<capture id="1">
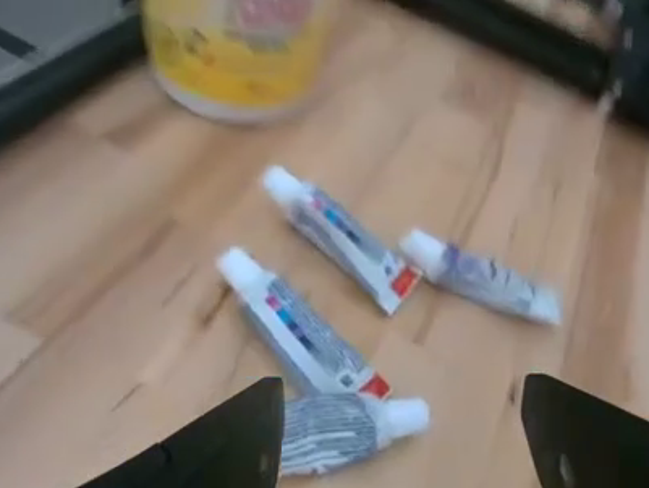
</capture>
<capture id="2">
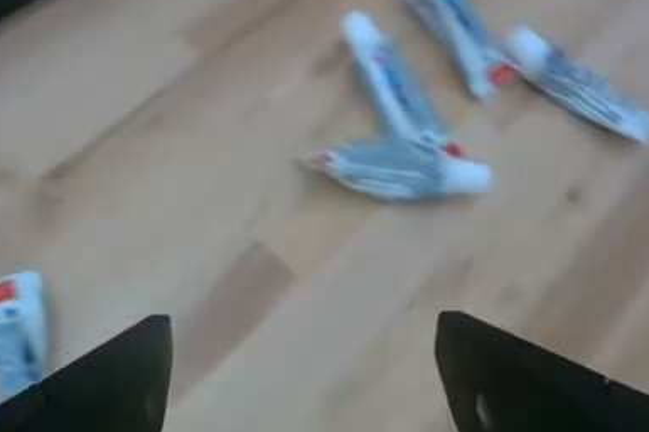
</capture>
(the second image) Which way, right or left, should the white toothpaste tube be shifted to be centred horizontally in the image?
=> Right
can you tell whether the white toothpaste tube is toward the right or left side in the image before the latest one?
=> Right
